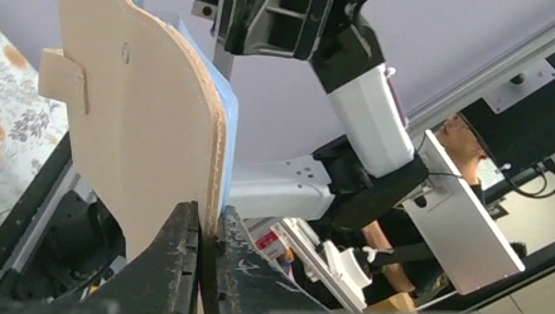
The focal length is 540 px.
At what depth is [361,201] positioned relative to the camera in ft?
2.002

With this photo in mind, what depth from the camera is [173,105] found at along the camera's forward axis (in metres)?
0.144

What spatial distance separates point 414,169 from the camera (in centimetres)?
59.8

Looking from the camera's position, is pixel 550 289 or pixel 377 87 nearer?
pixel 377 87

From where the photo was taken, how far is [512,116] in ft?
3.172

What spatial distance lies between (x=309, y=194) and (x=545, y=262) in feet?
15.950

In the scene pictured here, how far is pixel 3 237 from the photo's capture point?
515 millimetres

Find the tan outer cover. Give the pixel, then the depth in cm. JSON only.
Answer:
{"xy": [138, 126], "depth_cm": 16.6}

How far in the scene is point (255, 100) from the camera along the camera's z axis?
0.850 metres

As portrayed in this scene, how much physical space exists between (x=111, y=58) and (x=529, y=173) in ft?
3.104

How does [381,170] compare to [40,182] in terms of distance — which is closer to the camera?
[381,170]

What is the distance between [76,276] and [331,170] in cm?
29.9

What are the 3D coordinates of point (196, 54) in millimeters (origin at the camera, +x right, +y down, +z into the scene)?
(-21, -26, 136)

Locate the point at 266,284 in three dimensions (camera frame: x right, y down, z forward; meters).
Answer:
(-0.002, 0.021, 0.088)

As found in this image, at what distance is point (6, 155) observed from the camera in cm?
59.0

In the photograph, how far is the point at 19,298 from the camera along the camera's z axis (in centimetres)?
48.0

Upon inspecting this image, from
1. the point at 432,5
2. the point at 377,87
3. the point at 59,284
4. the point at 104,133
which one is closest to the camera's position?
the point at 104,133
